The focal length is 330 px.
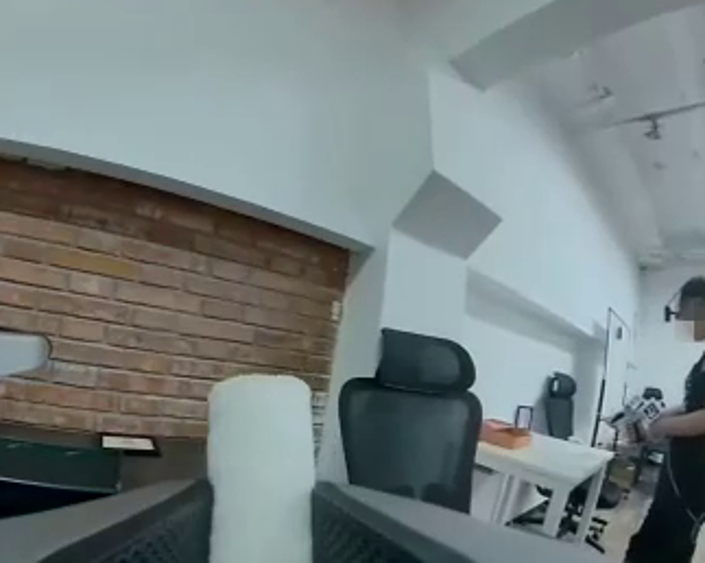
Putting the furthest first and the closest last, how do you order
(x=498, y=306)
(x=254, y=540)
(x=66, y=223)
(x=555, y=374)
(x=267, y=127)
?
(x=555, y=374), (x=498, y=306), (x=267, y=127), (x=66, y=223), (x=254, y=540)

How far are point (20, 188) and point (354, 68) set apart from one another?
1.111 meters

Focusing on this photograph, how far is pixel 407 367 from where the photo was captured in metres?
0.894

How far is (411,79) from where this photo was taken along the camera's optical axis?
3.623ft

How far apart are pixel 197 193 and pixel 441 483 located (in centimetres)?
104.6

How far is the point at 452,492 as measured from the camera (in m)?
0.872

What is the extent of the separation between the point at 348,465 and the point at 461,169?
3.041 feet

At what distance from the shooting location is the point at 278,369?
96.5cm

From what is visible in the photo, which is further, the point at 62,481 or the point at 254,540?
the point at 62,481

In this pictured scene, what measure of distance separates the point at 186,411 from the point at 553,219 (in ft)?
7.649

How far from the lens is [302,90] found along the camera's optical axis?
0.952 metres

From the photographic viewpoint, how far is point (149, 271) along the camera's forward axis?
29.54 inches

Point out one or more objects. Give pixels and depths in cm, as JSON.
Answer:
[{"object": "office chair", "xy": [413, 415], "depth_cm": 87.6}, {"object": "cylinder", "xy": [265, 489], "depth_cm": 9.2}]

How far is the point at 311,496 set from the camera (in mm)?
98

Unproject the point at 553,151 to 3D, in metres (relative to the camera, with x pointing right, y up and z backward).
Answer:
(1.476, 0.945, -2.294)

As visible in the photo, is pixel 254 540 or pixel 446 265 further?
pixel 446 265

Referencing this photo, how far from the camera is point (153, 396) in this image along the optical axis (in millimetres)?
722

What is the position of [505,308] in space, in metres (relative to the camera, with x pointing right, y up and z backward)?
(0.866, -0.138, -1.865)
